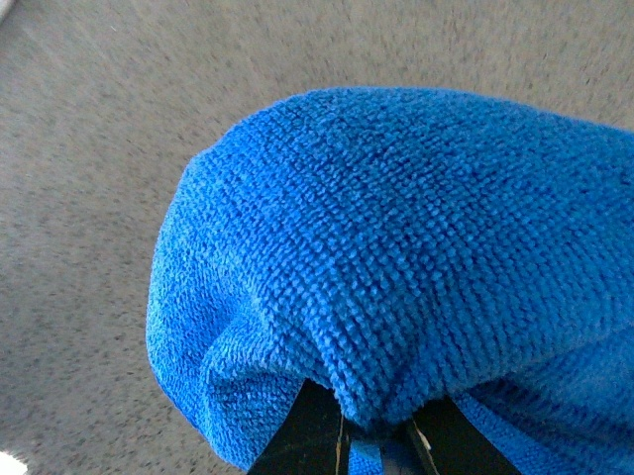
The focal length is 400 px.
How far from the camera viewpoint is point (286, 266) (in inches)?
2.77

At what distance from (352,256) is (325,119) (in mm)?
31

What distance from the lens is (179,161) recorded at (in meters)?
0.286

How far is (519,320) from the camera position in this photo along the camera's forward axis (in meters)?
0.065

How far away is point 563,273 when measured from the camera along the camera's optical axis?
2.65 inches

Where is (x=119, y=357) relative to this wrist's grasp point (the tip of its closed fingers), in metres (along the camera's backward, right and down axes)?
(-0.140, -0.129, 0.048)

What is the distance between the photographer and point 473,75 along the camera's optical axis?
272 mm

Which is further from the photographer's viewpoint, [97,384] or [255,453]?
[97,384]

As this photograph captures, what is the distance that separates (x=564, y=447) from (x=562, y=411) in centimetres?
1.6

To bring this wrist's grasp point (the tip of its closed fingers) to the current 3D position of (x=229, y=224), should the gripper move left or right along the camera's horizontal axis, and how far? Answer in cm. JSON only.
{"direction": "left", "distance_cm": 2.7}

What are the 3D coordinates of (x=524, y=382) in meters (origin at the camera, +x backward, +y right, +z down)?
(-0.081, 0.043, 0.029)

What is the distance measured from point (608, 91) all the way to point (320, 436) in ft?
0.968

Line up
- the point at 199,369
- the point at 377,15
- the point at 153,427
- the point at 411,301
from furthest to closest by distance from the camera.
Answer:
1. the point at 377,15
2. the point at 153,427
3. the point at 199,369
4. the point at 411,301

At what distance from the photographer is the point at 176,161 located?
28.7 centimetres

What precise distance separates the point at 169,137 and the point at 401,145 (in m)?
0.262

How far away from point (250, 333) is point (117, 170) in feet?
0.871

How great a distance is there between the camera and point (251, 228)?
0.078 m

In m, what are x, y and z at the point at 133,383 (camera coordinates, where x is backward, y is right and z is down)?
(-0.234, -0.110, 0.084)

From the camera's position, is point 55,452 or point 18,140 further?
point 18,140

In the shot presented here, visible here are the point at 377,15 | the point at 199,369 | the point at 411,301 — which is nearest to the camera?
the point at 411,301

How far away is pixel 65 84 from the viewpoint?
33.6 cm

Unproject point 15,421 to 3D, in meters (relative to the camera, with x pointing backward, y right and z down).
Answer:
(-0.236, -0.182, 0.108)

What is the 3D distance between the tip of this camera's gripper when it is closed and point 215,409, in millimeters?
40

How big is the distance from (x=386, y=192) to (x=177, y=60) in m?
0.317

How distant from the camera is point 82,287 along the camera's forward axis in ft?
0.861

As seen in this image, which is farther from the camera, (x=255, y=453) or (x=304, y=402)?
(x=255, y=453)

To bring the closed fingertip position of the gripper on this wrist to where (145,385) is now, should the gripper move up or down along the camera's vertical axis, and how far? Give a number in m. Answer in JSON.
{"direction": "down", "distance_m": 0.062}
